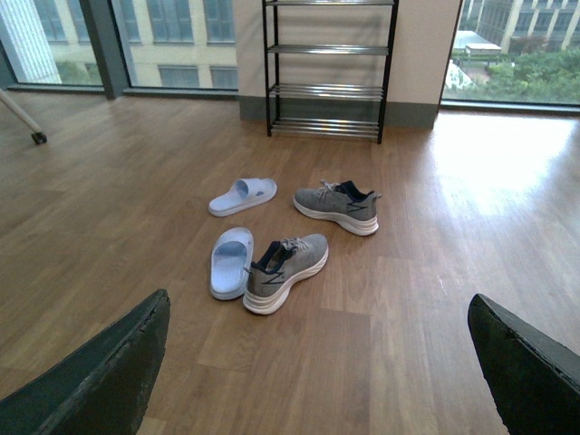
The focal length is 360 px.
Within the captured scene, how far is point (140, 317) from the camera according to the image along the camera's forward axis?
8.4 cm

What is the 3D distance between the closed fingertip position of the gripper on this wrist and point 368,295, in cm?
71.8

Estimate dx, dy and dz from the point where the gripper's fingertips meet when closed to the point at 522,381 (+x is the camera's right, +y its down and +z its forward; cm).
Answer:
(4.4, 1.3, -2.1)

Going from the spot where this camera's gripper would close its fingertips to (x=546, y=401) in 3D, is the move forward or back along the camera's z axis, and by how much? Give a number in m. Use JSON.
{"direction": "back", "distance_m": 0.027}

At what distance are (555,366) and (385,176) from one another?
1.252 metres

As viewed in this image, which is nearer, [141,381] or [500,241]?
[141,381]

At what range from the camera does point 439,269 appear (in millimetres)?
856

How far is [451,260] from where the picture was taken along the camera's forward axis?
882 mm

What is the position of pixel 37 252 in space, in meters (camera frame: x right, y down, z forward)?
(-0.645, 0.078, 0.913)

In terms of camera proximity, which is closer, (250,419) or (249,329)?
(250,419)

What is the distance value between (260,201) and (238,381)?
0.602m

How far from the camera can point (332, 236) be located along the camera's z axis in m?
0.965

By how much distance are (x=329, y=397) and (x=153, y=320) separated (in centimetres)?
58.2

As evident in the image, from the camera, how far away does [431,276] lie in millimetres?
834

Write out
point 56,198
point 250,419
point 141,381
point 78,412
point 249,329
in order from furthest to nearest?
point 56,198 → point 249,329 → point 250,419 → point 141,381 → point 78,412

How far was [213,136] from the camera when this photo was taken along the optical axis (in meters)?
1.613

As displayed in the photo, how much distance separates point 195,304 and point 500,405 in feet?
2.412

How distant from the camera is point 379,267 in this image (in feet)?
2.819

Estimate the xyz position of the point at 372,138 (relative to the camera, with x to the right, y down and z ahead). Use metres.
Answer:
(0.368, -0.373, 1.607)

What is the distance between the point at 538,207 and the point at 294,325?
88.7cm

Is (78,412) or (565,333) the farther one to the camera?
(565,333)

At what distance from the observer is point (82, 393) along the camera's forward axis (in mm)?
64

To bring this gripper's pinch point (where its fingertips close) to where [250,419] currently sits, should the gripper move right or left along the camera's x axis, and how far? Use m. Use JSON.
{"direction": "left", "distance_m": 0.070}

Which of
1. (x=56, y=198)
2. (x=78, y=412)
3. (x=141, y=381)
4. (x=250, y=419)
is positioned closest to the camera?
(x=78, y=412)

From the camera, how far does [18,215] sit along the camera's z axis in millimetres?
1060

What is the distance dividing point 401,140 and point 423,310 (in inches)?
40.11

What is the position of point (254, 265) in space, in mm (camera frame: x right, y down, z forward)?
(-74, 89, 745)
